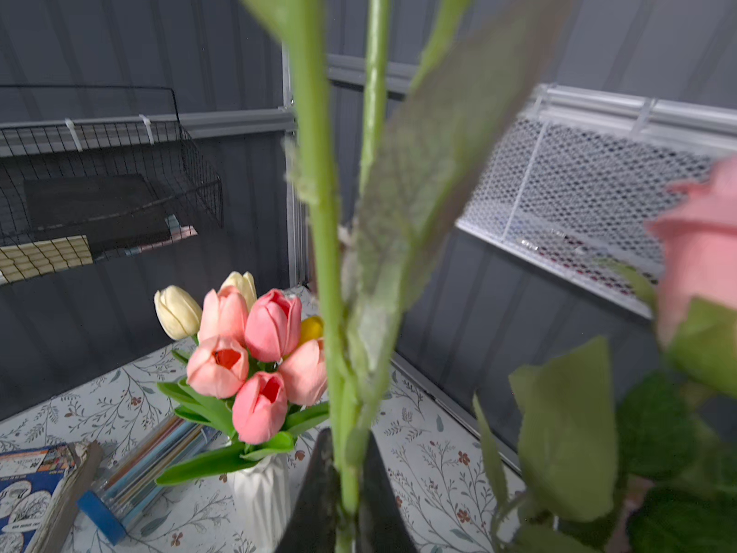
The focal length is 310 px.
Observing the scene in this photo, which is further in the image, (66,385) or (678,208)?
(66,385)

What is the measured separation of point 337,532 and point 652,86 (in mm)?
377

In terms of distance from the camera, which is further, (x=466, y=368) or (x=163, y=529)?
(x=466, y=368)

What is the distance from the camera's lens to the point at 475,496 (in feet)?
1.50

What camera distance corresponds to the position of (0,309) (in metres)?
0.42

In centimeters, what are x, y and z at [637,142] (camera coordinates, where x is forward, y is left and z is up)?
(25.7, -21.2, 9.9)

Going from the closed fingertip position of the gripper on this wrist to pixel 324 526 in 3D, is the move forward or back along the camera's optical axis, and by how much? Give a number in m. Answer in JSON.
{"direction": "back", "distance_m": 0.034}

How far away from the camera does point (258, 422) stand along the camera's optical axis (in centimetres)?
17.2

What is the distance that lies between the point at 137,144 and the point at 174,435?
401 millimetres

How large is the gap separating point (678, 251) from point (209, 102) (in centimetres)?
59.2

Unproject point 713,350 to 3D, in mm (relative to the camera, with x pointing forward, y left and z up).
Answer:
(87, -90, -18)

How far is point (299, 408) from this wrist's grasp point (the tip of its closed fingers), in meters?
0.17

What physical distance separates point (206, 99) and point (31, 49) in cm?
20.2

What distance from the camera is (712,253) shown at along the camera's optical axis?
3.35 inches

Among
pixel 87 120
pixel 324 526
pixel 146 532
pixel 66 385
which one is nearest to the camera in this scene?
pixel 324 526

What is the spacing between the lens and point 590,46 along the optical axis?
0.29 meters

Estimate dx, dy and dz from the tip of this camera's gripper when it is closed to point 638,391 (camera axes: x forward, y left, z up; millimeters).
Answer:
(12, -94, 14)

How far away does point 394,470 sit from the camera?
0.47 metres

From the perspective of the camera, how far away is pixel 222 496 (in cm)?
41.2

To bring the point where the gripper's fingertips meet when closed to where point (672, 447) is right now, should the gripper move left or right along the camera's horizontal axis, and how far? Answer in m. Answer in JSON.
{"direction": "right", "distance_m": 0.104}

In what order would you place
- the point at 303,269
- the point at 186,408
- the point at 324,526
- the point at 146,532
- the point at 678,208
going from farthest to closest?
the point at 303,269 > the point at 146,532 > the point at 186,408 > the point at 678,208 > the point at 324,526

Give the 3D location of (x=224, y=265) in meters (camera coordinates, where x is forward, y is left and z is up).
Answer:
(0.641, 0.310, 0.022)

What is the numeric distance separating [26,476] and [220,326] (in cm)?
44.1

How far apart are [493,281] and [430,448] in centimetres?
26.4

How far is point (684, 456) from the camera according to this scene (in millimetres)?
108

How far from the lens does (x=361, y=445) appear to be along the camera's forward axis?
73 mm

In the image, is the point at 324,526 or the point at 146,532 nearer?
the point at 324,526
